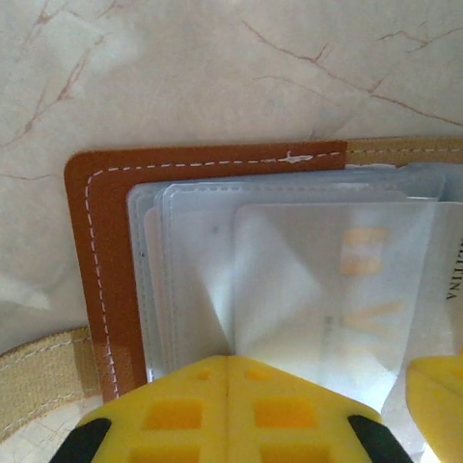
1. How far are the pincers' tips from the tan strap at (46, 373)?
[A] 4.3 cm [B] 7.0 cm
[A]
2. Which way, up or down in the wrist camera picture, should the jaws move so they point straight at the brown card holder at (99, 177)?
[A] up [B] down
[A]
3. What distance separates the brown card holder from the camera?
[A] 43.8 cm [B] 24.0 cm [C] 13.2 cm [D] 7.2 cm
[D]
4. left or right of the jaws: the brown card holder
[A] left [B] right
[A]
